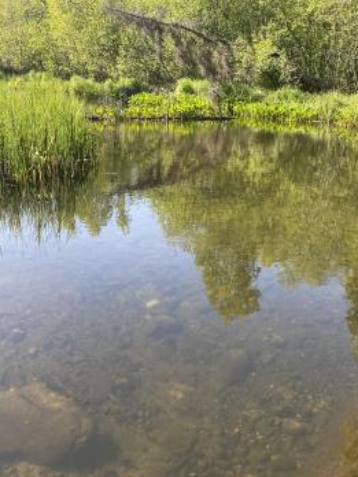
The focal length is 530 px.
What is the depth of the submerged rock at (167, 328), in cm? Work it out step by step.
Edge pixels: (148, 327), (182, 327)
Actual span ≈ 22.5 cm
Apparent span = 182 - 148 = 34 px
Distance = focal length · actual span / apparent span = 530 · 22.5 / 34 = 350.7 cm
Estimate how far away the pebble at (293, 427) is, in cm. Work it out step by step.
Edge pixels: (282, 424), (306, 429)
Actual span ≈ 12.3 cm
Apparent span = √((306 - 282)² + (429 - 424)²) = 25 px
Distance = focal length · actual span / apparent span = 530 · 12.3 / 25 = 260.8 cm
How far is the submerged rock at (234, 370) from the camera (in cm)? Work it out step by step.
Edge pixels: (236, 348), (236, 384)
Actual span ≈ 21.3 cm
Apparent span = 384 - 348 = 36 px
Distance = focal length · actual span / apparent span = 530 · 21.3 / 36 = 313.6 cm
